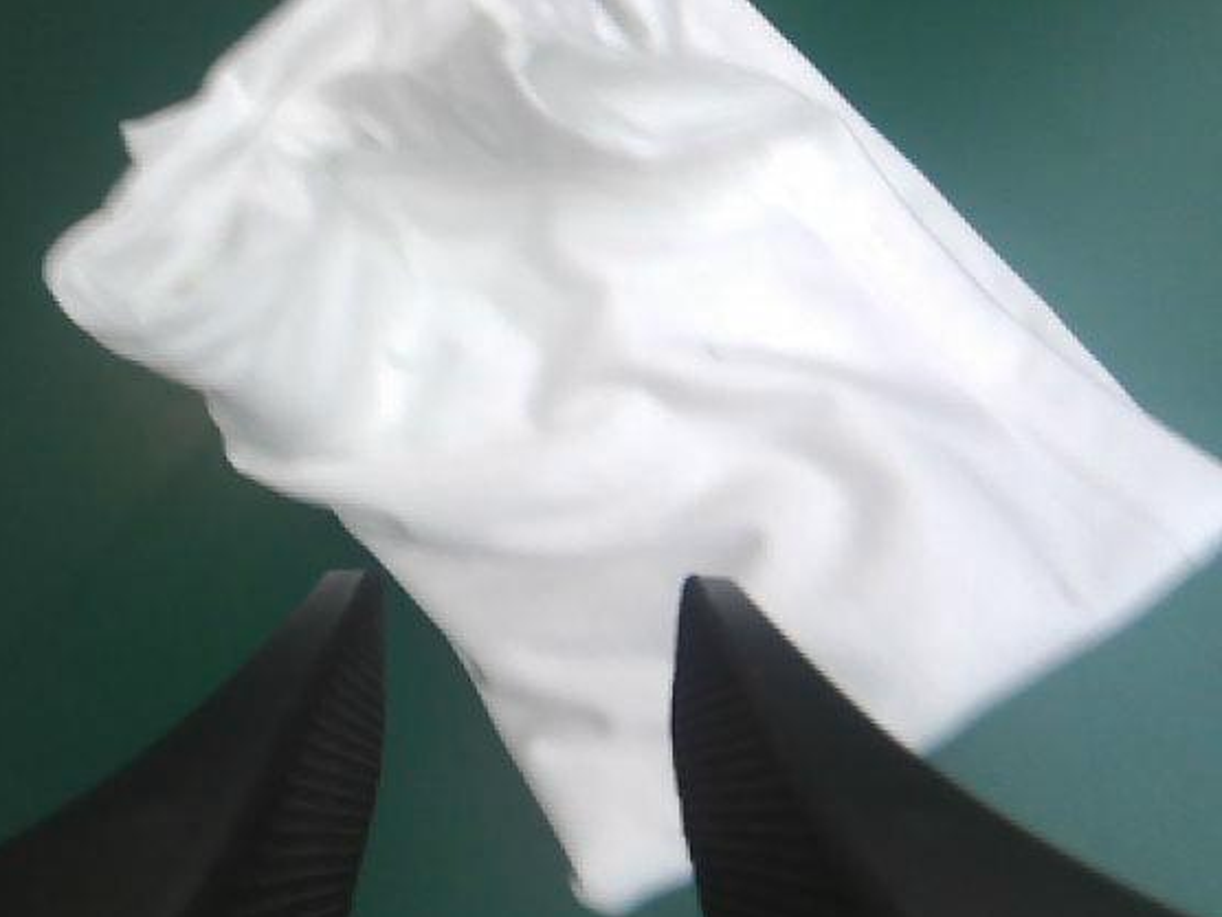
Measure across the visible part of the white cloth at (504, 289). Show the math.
True size ≈ 27.6 cm
Edge pixels: (248, 36), (948, 729)
Size in pixels = √((948 - 248)² + (729 - 36)²) = 985 px
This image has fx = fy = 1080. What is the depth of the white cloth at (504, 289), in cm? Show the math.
Depth = focal length · true size / size in pixels = 1080 · 27.6 / 985 = 30.3 cm
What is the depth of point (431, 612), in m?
0.299
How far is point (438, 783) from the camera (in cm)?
29.5
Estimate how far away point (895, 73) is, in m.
0.304
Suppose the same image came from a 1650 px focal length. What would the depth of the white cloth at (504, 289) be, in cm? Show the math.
Depth = focal length · true size / size in pixels = 1650 · 27.6 / 985 = 46.2 cm
